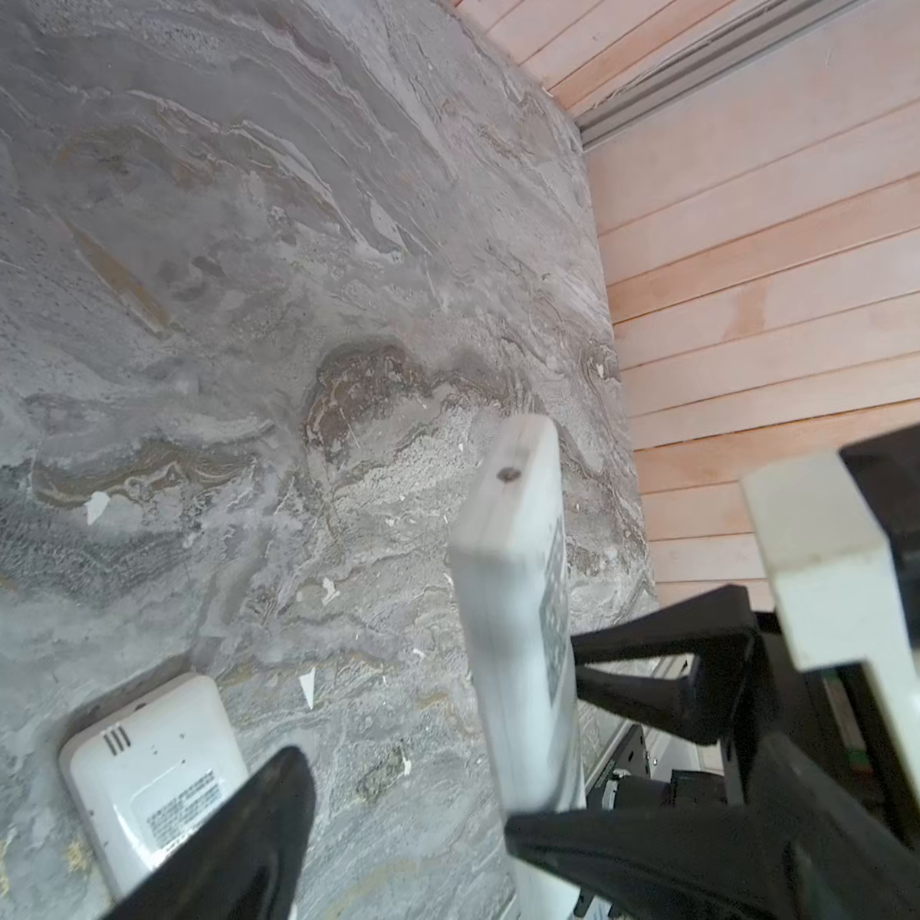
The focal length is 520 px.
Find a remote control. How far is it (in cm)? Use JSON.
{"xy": [517, 638], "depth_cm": 11.0}
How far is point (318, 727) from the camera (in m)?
0.284
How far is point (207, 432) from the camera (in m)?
0.253
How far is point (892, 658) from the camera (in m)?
0.099
